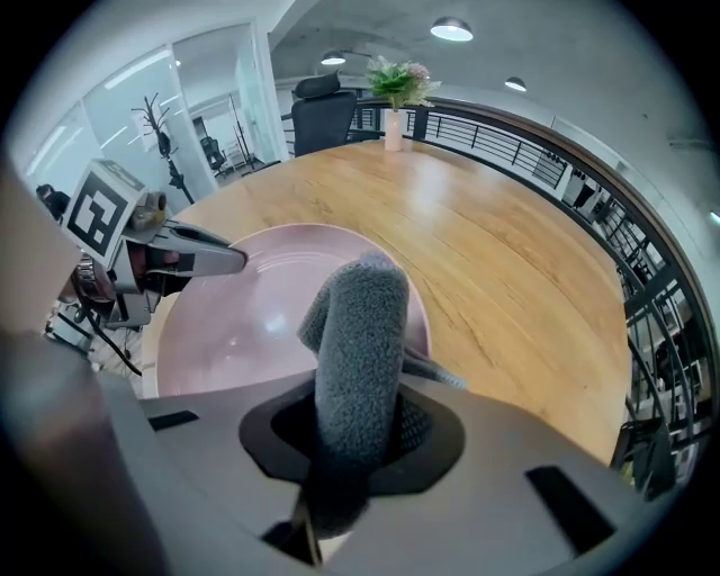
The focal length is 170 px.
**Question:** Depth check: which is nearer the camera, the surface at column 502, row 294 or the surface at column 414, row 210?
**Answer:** The surface at column 502, row 294

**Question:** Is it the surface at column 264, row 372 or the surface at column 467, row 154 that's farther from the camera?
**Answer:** The surface at column 467, row 154

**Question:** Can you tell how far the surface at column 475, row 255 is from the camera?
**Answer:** 7.9 inches

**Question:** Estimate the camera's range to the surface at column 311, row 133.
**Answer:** 36.1 inches

